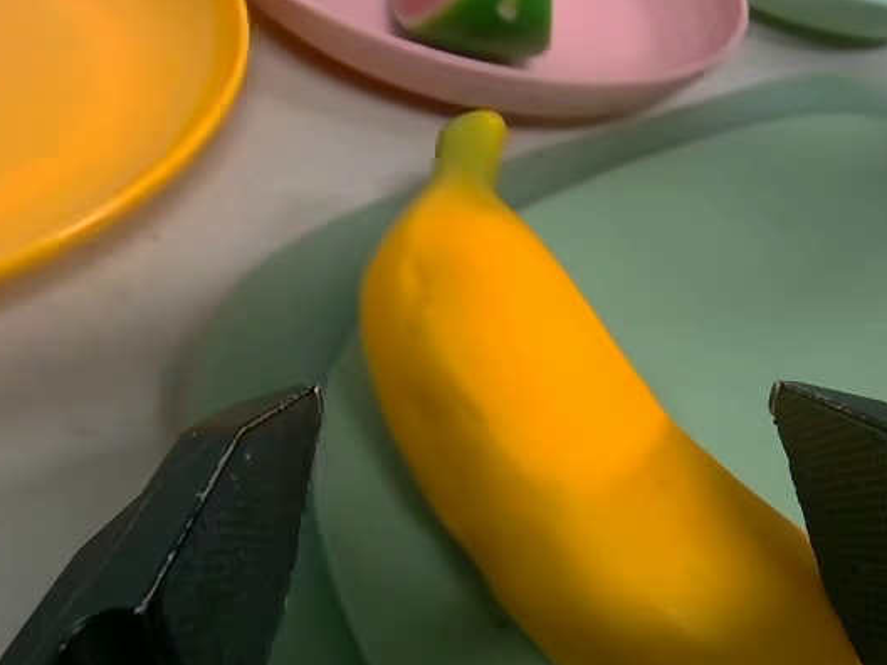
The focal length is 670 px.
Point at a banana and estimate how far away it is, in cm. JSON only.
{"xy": [647, 571], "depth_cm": 8.9}
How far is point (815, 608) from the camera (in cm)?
8.8
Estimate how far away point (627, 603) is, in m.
0.09
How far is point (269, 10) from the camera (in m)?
0.19
